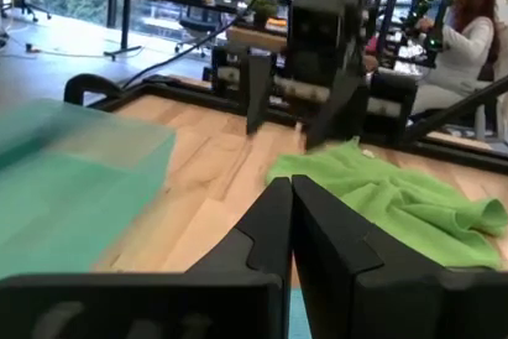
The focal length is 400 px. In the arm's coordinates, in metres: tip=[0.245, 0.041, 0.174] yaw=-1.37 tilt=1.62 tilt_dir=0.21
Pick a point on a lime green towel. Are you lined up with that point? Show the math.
Lime green towel: at (415, 207)
Where the gripper would land, going straight down: below the picture
Gap right in the picture: about 0.210 m
Gap up in the picture: about 0.316 m
Picture right, in the arm's axes = (cos(yaw), sin(yaw)) = (cos(-1.37), sin(-1.37)) = (0.199, -0.980)
Picture up, in the arm's axes = (-sin(yaw), cos(yaw)) = (0.980, 0.199)
Move = gap right * picture right + gap up * picture up = 0.210 * (0.199, -0.980) + 0.316 * (0.980, 0.199) = (0.351, -0.143) m
New position = tip + move = (0.245, 0.041) + (0.351, -0.143) = (0.596, -0.102) m
Distance to move = sqrt(0.351^2 + (-0.143)^2) = 0.379 m
Lined up (within 0.02 m)? 0.379 >= 0.02, so no
